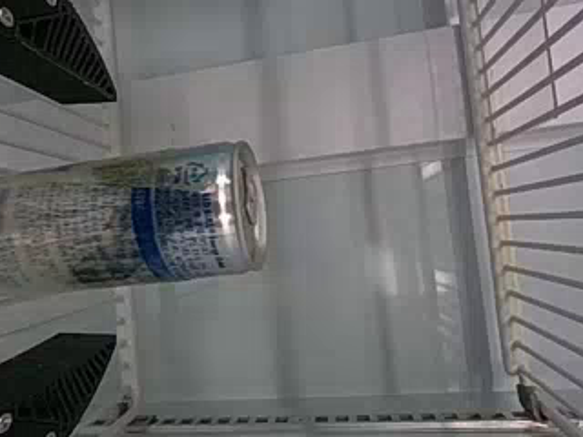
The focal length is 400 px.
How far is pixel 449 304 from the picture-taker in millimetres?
305

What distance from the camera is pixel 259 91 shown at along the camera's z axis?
1.013 feet

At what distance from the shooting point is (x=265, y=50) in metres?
0.324

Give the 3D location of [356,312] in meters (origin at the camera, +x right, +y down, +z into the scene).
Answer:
(0.049, 0.073, 0.311)

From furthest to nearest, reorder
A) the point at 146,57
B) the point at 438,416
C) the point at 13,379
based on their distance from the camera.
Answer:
the point at 146,57 > the point at 438,416 > the point at 13,379

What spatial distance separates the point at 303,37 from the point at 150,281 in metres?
0.252

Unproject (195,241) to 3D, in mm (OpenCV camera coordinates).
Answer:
(-34, 8, 137)

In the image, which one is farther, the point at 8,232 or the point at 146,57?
the point at 146,57

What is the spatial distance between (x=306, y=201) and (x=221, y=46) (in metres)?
0.149

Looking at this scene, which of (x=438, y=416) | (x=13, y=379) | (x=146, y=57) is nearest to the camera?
(x=13, y=379)

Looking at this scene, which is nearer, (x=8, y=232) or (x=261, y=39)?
(x=8, y=232)

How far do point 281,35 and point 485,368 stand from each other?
0.986ft

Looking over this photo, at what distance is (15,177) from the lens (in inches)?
5.99

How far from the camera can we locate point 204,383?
0.316m

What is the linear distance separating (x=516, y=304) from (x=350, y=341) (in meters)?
0.117

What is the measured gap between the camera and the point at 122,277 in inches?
5.78

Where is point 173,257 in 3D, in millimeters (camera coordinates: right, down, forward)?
(-43, 14, 140)

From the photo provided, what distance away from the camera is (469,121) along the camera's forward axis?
0.961ft

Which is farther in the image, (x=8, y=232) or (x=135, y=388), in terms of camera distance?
(x=135, y=388)

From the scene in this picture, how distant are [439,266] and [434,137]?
0.096 m

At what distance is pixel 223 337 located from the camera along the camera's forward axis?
1.045ft

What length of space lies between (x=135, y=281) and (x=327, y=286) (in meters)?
0.187

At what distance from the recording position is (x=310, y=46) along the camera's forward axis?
0.322 m
